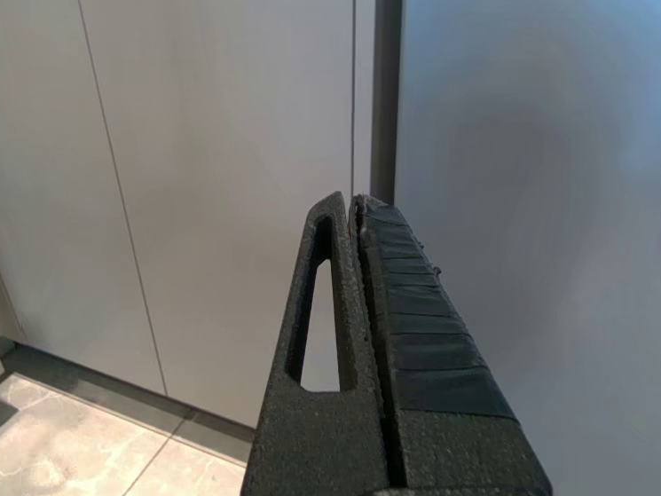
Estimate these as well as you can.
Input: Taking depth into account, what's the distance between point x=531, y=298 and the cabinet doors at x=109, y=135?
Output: 0.510 metres
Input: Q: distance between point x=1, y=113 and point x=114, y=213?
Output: 0.198 metres
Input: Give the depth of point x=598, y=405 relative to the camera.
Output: 0.493 metres
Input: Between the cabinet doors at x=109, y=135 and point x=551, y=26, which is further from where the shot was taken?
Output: The cabinet doors at x=109, y=135
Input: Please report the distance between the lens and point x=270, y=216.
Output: 0.645 metres
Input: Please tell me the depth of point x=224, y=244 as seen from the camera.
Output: 0.698 metres
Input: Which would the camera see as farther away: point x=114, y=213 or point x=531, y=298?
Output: Point x=114, y=213
